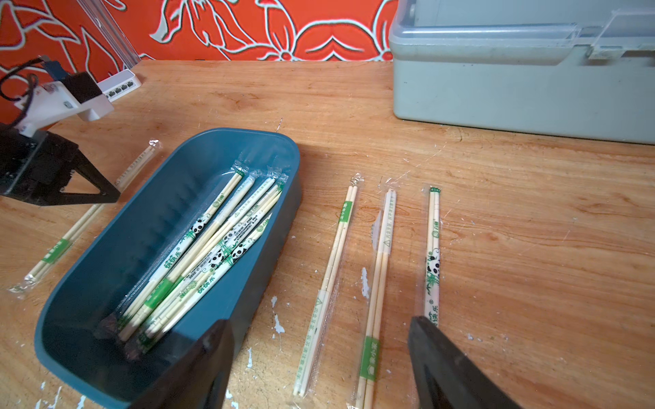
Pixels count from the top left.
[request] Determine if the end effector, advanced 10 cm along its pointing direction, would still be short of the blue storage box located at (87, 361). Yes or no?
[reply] no
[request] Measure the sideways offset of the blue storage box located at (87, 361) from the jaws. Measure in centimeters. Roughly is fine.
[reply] 18 cm left to line up with the blue storage box located at (87, 361).
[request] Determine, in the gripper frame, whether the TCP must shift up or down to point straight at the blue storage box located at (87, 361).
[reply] For pointing at the blue storage box located at (87, 361), the required vertical shift in the tool frame is down.
